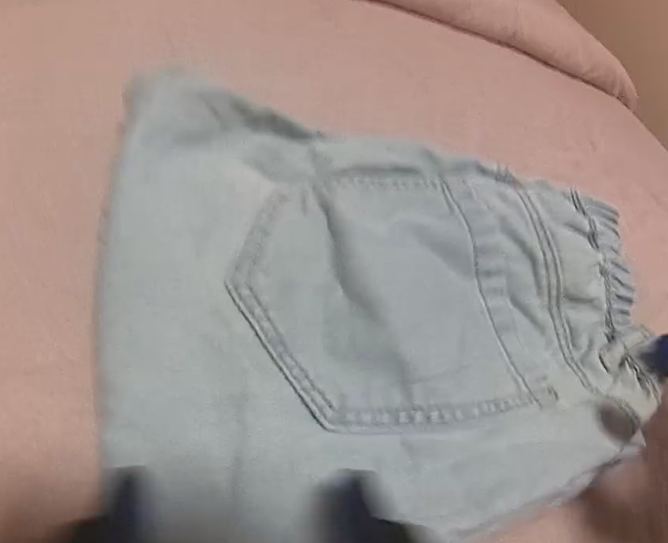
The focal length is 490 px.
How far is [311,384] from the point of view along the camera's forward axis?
0.138 m

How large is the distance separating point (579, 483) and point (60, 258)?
196 mm

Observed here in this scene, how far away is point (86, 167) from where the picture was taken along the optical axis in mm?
172

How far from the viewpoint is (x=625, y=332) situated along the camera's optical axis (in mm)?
213

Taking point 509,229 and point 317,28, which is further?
point 317,28

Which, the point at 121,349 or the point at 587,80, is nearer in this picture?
the point at 121,349

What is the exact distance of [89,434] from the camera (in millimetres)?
104

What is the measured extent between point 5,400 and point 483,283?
0.173 metres

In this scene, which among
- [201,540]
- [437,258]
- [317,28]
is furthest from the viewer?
[317,28]

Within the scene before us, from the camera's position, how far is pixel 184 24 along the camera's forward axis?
30.3 cm

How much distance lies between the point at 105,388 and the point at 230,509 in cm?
4.7

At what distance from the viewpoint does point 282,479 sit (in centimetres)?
11.6

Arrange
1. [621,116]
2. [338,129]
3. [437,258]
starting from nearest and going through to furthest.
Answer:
[437,258]
[338,129]
[621,116]

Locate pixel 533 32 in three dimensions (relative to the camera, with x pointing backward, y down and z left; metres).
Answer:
(-0.556, -0.326, -0.277)

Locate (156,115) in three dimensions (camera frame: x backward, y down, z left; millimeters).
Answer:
(-189, -69, 71)

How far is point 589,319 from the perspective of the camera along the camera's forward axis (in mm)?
208

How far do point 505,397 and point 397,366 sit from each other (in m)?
0.044

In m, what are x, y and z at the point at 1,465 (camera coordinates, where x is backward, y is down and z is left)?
(-0.090, 0.045, 0.080)

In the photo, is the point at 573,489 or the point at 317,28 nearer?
the point at 573,489

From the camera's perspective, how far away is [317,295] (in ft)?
0.520

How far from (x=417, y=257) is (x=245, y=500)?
0.109 meters

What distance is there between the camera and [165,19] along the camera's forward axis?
30.2 centimetres

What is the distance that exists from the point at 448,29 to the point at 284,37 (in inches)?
10.79
